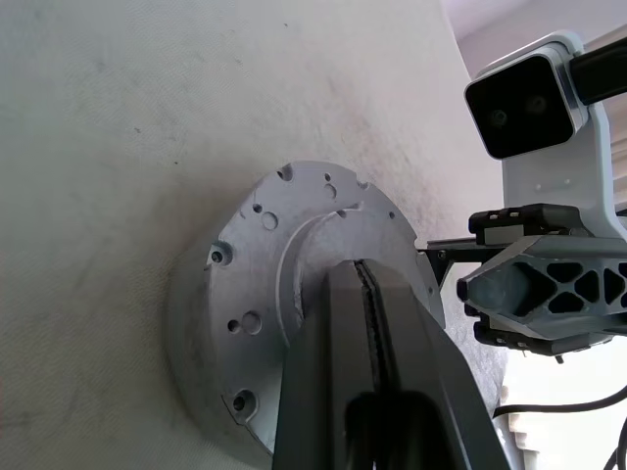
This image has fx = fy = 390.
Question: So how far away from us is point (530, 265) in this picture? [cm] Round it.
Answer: 12 cm from the camera.

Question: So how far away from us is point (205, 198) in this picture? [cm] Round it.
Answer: 13 cm from the camera.

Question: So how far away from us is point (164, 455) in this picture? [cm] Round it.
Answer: 10 cm from the camera.

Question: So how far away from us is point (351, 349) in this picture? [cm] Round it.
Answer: 6 cm from the camera.

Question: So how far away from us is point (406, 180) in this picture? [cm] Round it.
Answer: 26 cm from the camera.

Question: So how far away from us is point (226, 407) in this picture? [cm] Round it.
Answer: 9 cm from the camera.

